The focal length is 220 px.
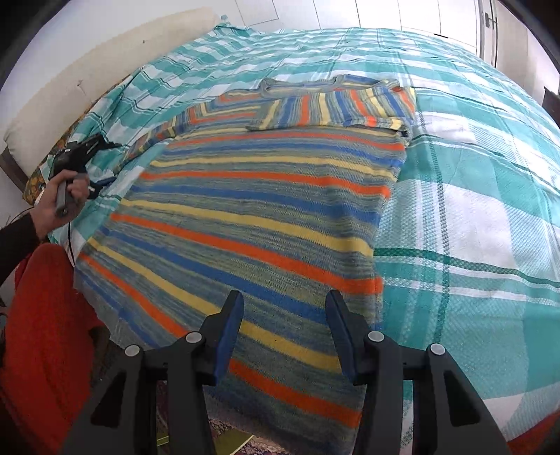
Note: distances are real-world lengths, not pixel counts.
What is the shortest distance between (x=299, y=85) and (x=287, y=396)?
456 millimetres

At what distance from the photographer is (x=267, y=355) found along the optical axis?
112 millimetres

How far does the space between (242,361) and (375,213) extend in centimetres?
13.3

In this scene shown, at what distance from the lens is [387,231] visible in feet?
0.456

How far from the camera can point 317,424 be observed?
3.24 inches

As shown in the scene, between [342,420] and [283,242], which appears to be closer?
[342,420]

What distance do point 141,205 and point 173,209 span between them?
2.94 inches

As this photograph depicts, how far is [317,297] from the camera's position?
4.94 inches

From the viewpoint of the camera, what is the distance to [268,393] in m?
0.099

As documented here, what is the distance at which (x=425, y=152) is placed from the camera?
0.563ft

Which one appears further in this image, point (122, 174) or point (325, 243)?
point (122, 174)

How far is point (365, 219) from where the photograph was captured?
14.4cm

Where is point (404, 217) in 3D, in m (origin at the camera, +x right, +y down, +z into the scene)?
(0.089, -0.017, 0.141)

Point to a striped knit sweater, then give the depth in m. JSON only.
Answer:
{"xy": [259, 210], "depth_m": 0.174}

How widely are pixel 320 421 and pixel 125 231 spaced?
279mm

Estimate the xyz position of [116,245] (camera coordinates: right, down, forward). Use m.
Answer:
(-0.210, 0.006, 0.212)

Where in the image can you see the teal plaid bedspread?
(473, 217)

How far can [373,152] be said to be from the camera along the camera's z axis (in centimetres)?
18.2

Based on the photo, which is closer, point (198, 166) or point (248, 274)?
point (248, 274)

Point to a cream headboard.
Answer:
[105, 67]
